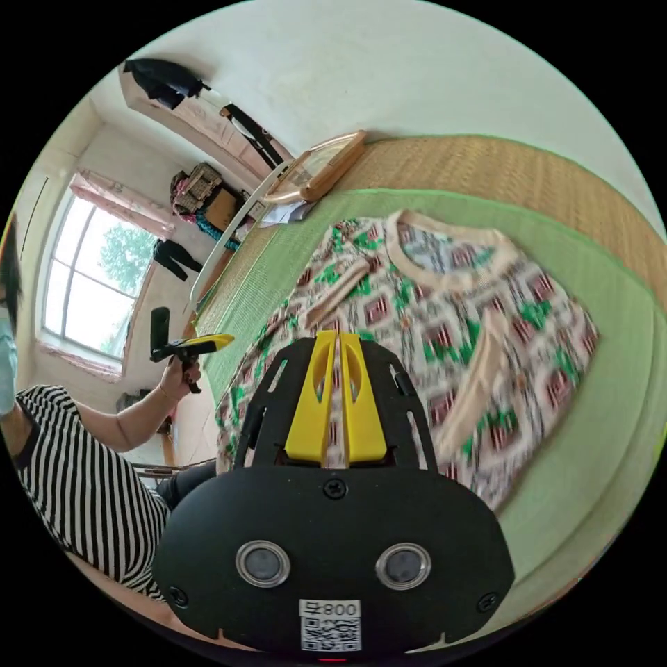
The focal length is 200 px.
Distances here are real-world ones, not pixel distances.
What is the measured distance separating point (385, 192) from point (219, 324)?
0.721 m

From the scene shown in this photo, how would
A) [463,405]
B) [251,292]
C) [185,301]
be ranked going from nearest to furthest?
1. [463,405]
2. [251,292]
3. [185,301]

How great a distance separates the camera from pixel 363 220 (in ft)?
1.275

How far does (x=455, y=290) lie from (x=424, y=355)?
0.106 metres

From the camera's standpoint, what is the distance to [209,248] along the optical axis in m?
2.664

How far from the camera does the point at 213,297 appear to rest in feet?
2.751

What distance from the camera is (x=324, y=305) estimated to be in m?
0.378

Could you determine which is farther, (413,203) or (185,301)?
(185,301)

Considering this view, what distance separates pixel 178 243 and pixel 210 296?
2.653 meters

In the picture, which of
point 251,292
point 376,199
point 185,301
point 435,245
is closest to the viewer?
point 435,245

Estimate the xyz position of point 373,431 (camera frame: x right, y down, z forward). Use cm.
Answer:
(1.4, 3.4, 6.6)

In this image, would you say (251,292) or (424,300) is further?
(251,292)

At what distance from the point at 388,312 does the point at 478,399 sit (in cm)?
18.2

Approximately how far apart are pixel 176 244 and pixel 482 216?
142.65 inches

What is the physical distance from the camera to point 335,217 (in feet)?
1.497

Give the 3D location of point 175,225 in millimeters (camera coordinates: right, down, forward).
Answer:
(-2459, -1749, 2067)

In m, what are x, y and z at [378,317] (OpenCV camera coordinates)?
(0.069, -0.036, 0.309)

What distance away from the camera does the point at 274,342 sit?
448 millimetres

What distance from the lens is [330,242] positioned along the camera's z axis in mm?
424

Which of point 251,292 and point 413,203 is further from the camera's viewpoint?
point 251,292

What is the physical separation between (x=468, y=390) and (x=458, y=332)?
0.078 meters

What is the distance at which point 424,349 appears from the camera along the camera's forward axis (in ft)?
0.828

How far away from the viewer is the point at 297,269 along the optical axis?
18.93 inches
